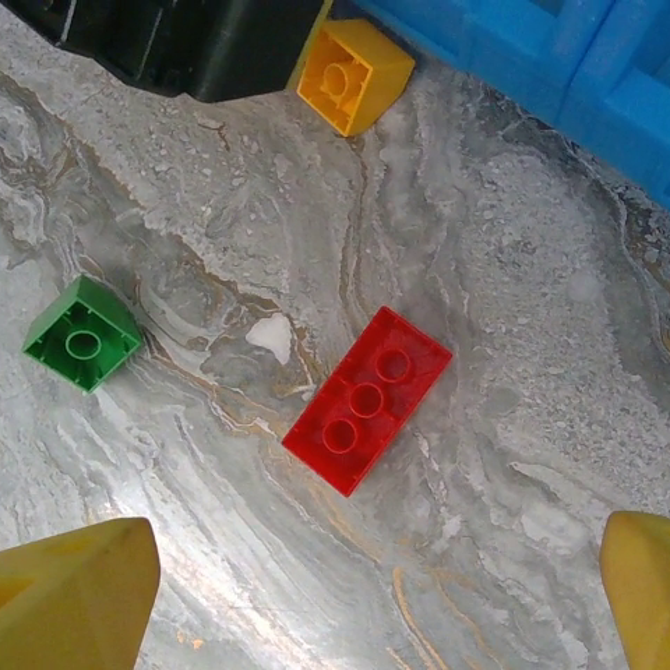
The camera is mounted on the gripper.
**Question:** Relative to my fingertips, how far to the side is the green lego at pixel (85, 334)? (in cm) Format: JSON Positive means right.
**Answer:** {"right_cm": -12}

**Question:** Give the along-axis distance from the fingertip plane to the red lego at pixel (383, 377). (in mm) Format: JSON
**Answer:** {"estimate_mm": 104}

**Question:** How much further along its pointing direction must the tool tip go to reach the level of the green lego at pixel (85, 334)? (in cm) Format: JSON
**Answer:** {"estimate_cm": 14}

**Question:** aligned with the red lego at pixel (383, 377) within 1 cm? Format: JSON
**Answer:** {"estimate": false}

